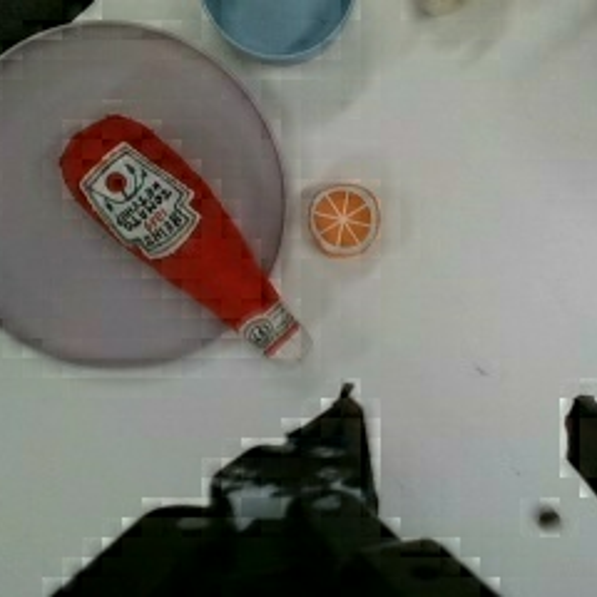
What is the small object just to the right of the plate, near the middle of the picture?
An orange slice, probably a toy.
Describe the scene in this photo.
A red toy ketchup bottle lies across a round greyish plate on a white surface, with its cap end hanging over the rim. A small orange slice sits to the right of the plate, and part of a blue bowl shows at the top. Dark gripper parts reach in from the bottom and right edges.
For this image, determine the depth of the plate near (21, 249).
Estimated at 54.8cm.
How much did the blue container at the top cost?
The photo can't show that.
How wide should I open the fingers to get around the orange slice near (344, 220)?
5.0cm wide.
